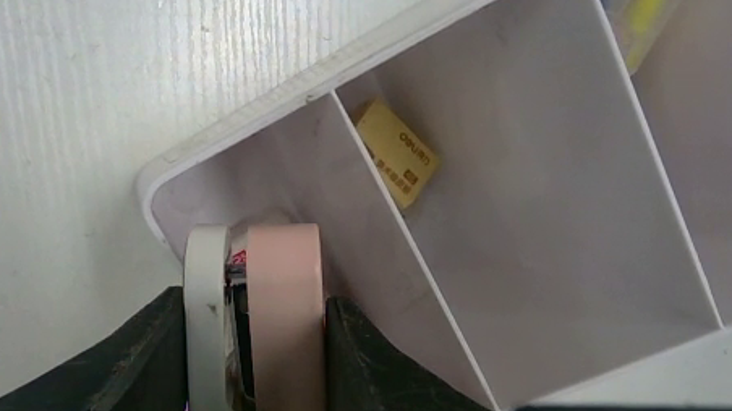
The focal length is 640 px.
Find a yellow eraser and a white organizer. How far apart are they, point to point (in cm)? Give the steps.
Yellow eraser: at (404, 159), depth: about 21.0 cm
White organizer: at (604, 216), depth: about 15.6 cm
Gap across the image: about 4.4 cm
Depth gap = 21.0 - 15.6 = 5.4 cm
Distance = sqrt(gap across the image^2 + depth gap^2) = sqrt(4.4^2 + 5.4^2) = 7.0 cm
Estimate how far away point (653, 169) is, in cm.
13.5
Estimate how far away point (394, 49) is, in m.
0.130
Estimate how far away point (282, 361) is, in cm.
12.8
